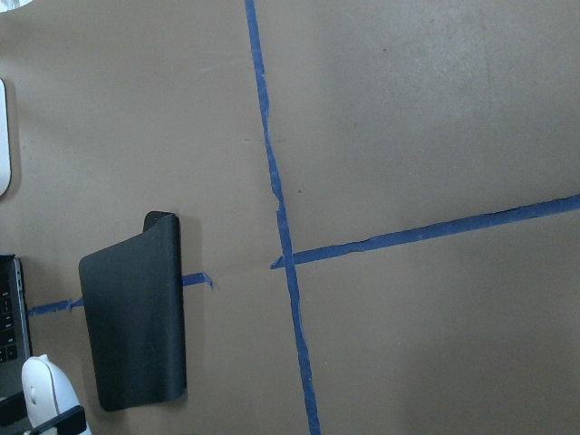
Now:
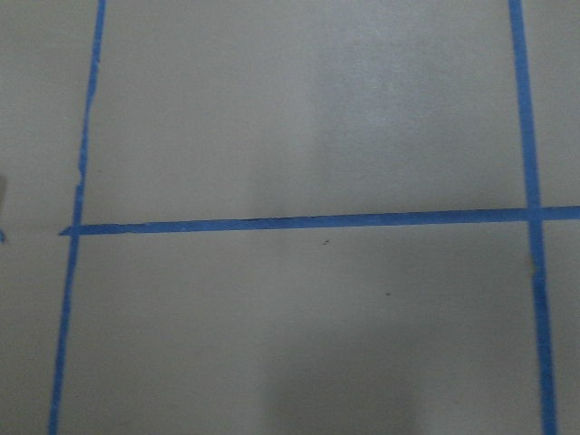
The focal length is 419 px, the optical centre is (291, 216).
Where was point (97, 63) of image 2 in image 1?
[263, 75]
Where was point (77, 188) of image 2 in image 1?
[278, 214]
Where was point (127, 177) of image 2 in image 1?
[333, 190]
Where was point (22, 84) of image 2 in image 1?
[186, 119]
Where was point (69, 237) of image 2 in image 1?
[284, 269]
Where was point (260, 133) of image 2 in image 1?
[490, 103]
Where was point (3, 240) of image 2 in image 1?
[211, 285]
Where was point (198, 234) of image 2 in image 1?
[440, 238]
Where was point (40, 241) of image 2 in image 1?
[252, 279]
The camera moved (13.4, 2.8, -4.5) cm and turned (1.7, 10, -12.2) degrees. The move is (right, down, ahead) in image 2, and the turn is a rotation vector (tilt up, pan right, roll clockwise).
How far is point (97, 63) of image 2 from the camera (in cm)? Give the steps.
In image 1: (263, 75)
Lens distortion: small
With the camera's turn undone = (263, 75) rotated by (-1.7, -10, 12.2) degrees = (219, 75)
Disparity in x = 219 - 97 = 122 px
Pixels from centre = 219 - 291 = -72 px
Depth = (focal length · move right - pixels from centre · move ahead) / disparity = (419 · 13.4 - (-72) · (-4.5)) / 122 = (5614.6 - 324) / 122 = 5290.6 / 122 = 43.4 cm
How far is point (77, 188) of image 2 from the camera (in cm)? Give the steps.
In image 1: (278, 214)
Lens distortion: small
With the camera's turn undone = (278, 214) rotated by (-1.7, -10, 12.2) degrees = (204, 216)
Disparity in x = 204 - 77 = 127 px
Pixels from centre = 204 - 291 = -87 px
Depth = (focal length · move right - pixels from centre · move ahead) / disparity = (419 · 13.4 - (-87) · (-4.5)) / 127 = (5614.6 - 391.5) / 127 = 5223.1 / 127 = 41.1 cm
